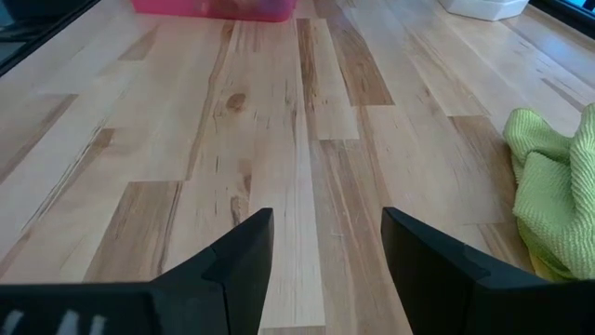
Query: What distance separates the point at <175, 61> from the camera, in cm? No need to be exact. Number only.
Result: 34
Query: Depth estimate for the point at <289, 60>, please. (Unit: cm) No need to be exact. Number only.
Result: 35
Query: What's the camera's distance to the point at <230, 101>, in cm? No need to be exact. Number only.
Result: 29
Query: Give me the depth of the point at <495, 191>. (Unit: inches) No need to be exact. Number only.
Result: 8
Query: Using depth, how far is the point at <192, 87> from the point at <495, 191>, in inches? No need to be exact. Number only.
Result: 11
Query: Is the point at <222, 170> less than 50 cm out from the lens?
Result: Yes
